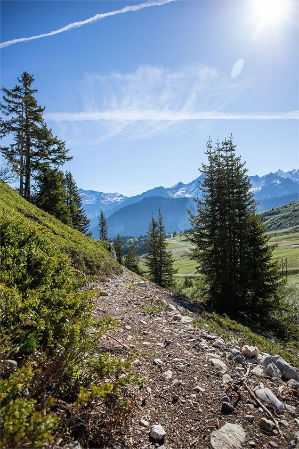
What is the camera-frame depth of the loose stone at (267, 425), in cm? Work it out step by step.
Edges: (259, 421), (274, 428)
Actual size parallel to the image plane ≈ 26.3 cm
Size in the image = √((274 - 259)² + (428 - 421)²) = 17 px
Focal length ≈ 210 px
Depth = focal length × actual size / size in the image = 210 × 26.3 / 17 = 324.9 cm
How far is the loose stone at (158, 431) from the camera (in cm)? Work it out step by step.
Edges: (150, 433), (165, 433)
Actual size parallel to the image plane ≈ 23.1 cm
Size in the image = 165 - 150 = 15 px
Depth = focal length × actual size / size in the image = 210 × 23.1 / 15 = 323.4 cm
